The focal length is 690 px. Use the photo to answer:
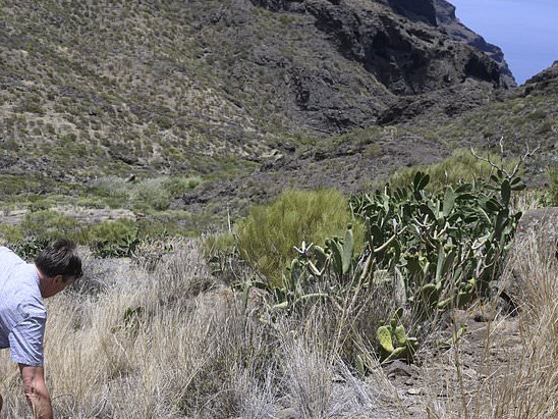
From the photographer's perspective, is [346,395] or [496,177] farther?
[496,177]

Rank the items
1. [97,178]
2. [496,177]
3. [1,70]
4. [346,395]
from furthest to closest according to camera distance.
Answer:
1. [1,70]
2. [97,178]
3. [496,177]
4. [346,395]

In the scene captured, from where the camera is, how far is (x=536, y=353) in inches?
105

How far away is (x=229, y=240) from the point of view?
733 centimetres

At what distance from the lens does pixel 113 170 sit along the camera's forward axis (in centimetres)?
3062

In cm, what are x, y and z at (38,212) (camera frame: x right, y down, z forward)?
(-656, 7, 1808)

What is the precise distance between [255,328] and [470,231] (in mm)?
1684

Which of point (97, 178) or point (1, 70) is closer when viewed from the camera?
point (97, 178)

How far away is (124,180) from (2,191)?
5331 mm

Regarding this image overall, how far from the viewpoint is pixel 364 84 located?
2479 inches

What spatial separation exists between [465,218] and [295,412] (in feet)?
7.68

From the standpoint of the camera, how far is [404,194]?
18.9ft

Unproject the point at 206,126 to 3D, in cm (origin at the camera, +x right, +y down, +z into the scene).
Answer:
(-453, -505, 4217)

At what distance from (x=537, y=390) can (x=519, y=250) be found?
2.65 metres

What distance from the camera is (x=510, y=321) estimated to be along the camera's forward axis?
4090mm

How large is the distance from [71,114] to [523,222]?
32.6 meters

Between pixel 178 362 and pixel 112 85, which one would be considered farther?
pixel 112 85

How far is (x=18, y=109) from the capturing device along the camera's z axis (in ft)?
109

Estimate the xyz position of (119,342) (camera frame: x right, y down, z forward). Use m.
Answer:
(-1.10, 0.92, 4.62)

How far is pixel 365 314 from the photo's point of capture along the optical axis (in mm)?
4370

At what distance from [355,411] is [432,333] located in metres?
1.02

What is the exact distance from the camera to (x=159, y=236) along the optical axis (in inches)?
492

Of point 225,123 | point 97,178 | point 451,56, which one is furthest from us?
point 451,56
